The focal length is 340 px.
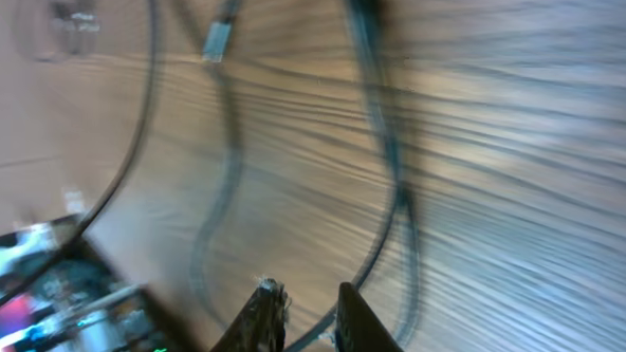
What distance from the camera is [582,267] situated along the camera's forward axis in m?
0.116

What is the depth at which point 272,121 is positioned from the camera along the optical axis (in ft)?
0.692

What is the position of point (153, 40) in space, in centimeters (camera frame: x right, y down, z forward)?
(-13.7, -11.7, 29.3)

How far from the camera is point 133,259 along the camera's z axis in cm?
55.6

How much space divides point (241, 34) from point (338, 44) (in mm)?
78

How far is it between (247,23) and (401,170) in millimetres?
126

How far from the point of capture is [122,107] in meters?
0.398

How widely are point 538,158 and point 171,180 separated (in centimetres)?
32.5

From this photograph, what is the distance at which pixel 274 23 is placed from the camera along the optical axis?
0.186 metres

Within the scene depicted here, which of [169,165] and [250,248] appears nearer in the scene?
[250,248]

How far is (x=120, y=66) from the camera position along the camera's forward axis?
14.45 inches

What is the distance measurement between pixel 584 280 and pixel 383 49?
113mm

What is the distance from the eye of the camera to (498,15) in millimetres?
112

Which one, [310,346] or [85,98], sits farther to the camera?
[85,98]

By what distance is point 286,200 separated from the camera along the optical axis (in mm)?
223

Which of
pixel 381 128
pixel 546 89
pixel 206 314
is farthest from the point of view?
pixel 206 314

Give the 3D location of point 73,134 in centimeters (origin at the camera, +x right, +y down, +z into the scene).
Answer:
(-44.0, -7.6, 62.5)

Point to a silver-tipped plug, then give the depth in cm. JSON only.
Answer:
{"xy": [221, 36], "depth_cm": 22.3}

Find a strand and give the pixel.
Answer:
(391, 153)
